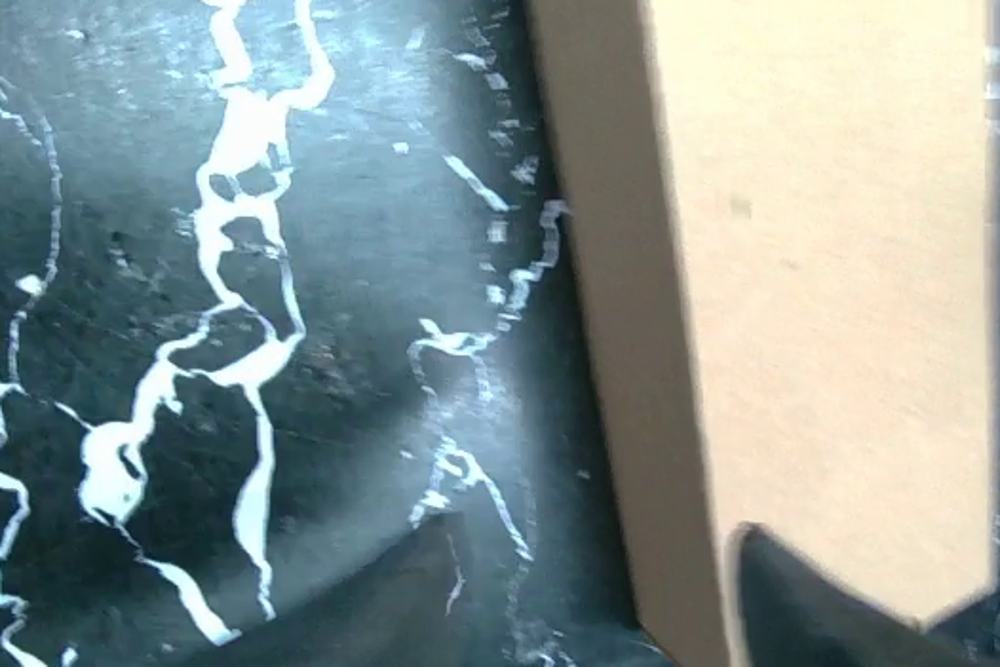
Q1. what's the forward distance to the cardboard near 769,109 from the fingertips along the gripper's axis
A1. The remaining forward travel before the fingers are even with the cardboard near 769,109 is 7.0 cm.

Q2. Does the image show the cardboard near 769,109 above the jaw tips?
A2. Yes.

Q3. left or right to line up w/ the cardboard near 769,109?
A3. Relative to the end effector, the cardboard near 769,109 falls on the right.

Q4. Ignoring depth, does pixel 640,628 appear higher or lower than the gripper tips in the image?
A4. In the image, pixel 640,628 appears lower than the gripper tips.

